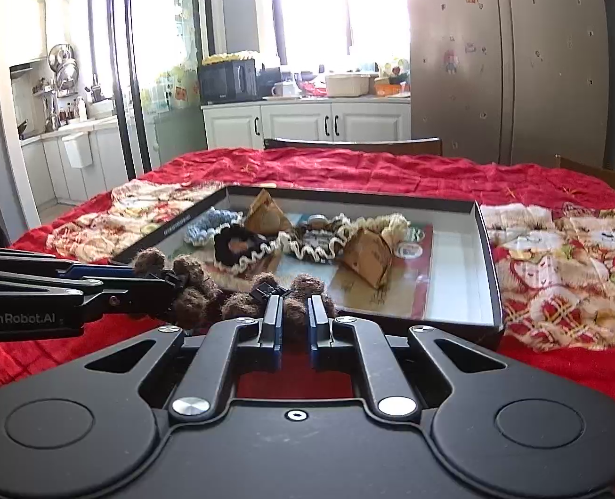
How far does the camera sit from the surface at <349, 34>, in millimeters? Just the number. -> 1988
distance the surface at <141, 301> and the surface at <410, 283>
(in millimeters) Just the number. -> 211
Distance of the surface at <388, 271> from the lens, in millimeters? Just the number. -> 300
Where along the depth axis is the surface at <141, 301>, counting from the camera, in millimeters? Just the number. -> 173
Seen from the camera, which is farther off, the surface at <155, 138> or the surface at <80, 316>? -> surface at <155, 138>
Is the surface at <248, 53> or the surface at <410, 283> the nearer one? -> surface at <410, 283>
